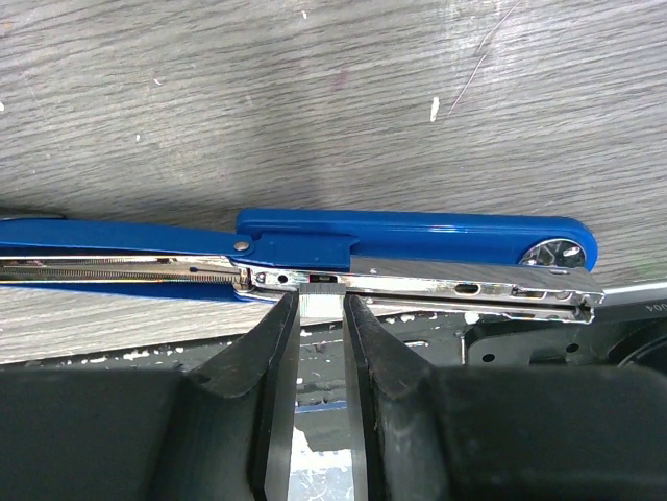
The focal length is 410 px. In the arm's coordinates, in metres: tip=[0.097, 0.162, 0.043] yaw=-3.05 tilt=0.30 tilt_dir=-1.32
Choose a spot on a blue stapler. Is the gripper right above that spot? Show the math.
Blue stapler: at (515, 266)
Where the gripper would land: (322, 295)
Error right in the picture ≈ 0.076 m
Error up in the picture ≈ 0.004 m
Picture right, in the arm's axes = (cos(yaw), sin(yaw)) = (cos(-3.05), sin(-3.05)) = (-0.996, -0.091)
Picture up, in the arm's axes = (-sin(yaw), cos(yaw)) = (0.091, -0.996)
Move = error right × picture right + error up × picture up = 0.076 × (-0.996, -0.091) + 0.004 × (0.091, -0.996) = (-0.075, -0.011) m
Goal = tip + move = (0.097, 0.162) + (-0.075, -0.011) = (0.022, 0.151) m
Length of the move = √((-0.075)² + (-0.011)²) = 0.076 m
Lined up (within 0.02 m)? 0.076 ≥ 0.02, so no
